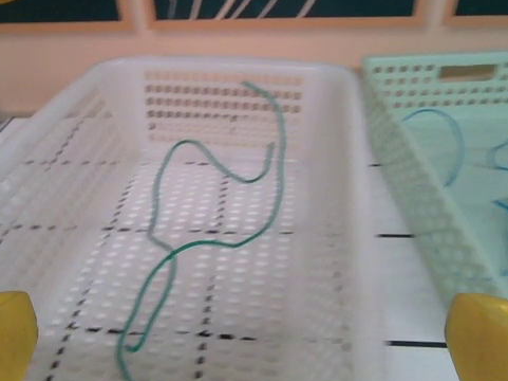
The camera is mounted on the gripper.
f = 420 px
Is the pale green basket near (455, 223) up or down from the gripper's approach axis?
down
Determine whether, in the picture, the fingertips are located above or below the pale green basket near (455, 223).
below
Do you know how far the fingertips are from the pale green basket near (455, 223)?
8.6 inches
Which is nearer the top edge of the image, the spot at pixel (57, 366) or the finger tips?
the finger tips
